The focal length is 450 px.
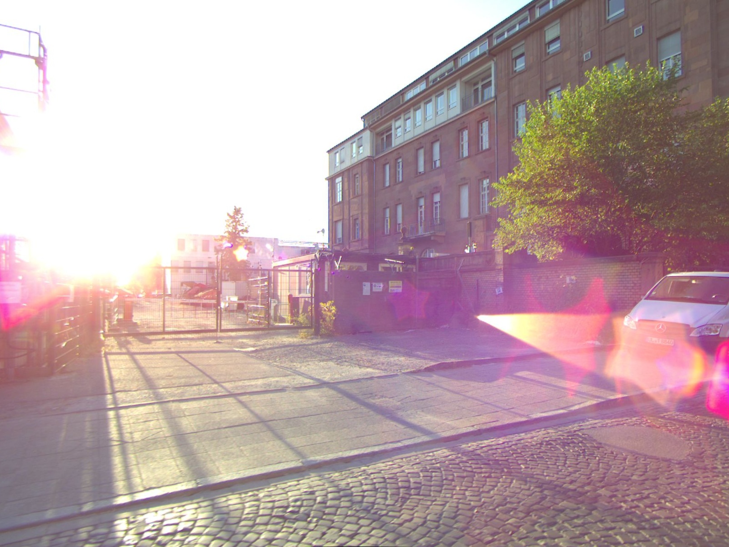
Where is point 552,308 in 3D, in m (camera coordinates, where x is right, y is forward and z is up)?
(5.51, 13.17, -0.99)

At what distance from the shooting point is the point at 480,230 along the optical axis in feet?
97.7

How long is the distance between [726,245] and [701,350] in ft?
18.2

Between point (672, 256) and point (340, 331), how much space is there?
32.4ft

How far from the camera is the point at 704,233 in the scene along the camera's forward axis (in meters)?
12.2

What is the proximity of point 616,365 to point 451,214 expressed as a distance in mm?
27366

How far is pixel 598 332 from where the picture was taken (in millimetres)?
12027

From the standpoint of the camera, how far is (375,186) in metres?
45.6

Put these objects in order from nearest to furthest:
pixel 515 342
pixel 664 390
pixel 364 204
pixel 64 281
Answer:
pixel 664 390 → pixel 64 281 → pixel 515 342 → pixel 364 204

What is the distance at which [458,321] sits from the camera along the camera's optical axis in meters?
17.4

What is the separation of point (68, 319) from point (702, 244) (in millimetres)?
16244

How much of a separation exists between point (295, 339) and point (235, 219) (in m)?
54.2

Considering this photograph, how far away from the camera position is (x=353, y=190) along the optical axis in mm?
48525

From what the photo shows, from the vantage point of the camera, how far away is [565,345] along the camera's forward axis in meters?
11.9

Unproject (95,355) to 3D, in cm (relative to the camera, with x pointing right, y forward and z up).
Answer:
(-615, 1018, -180)

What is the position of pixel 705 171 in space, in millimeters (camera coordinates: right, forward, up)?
(8659, 11498, 2488)

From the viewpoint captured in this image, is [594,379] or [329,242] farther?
[329,242]

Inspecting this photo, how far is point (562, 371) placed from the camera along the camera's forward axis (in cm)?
833

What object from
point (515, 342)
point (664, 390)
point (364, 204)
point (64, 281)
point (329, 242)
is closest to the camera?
point (664, 390)

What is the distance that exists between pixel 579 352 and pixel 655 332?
5.45 ft

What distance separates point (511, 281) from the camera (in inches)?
636

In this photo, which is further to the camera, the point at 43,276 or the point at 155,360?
the point at 155,360

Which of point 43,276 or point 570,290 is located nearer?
point 43,276
